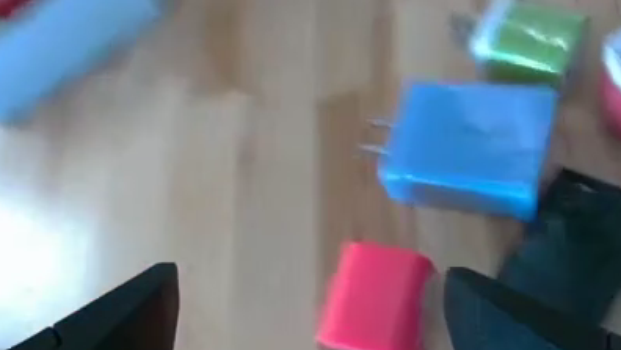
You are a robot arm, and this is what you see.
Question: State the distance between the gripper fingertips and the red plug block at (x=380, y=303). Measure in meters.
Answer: 0.072

